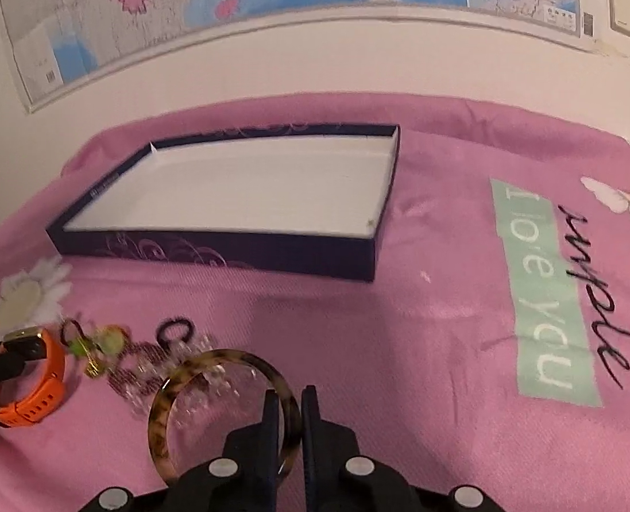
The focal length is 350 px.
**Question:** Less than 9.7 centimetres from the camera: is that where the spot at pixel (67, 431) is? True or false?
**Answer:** false

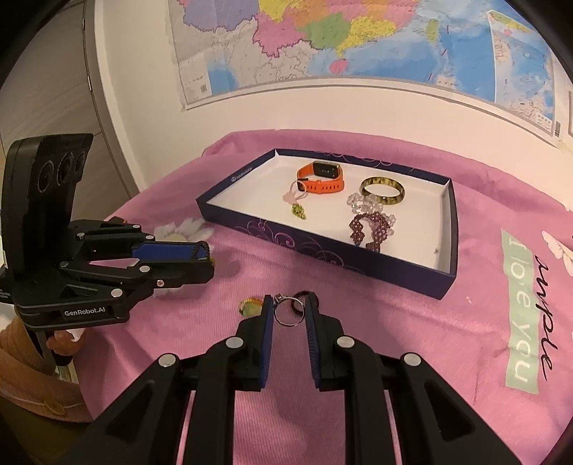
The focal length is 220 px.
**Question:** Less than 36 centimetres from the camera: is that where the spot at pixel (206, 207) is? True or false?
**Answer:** true

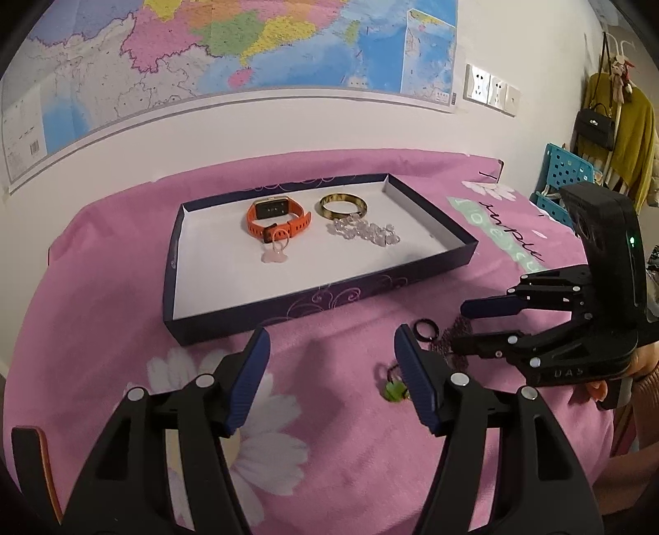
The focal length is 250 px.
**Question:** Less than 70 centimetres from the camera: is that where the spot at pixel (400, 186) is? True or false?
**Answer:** true

